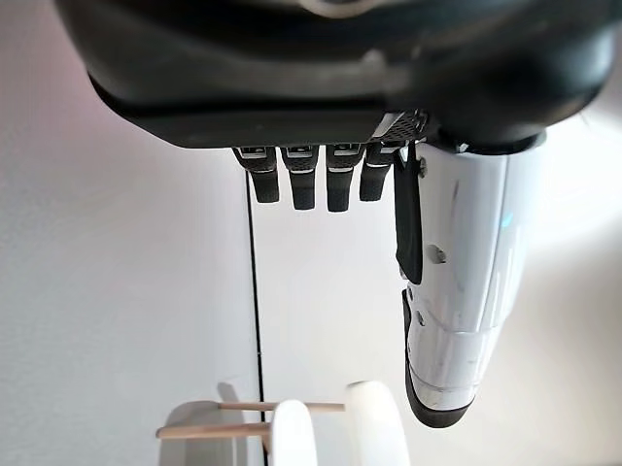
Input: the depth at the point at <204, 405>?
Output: about 100.5 cm
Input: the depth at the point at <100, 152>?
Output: about 77.1 cm
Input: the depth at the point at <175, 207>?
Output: about 103.6 cm
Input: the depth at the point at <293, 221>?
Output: about 157.0 cm
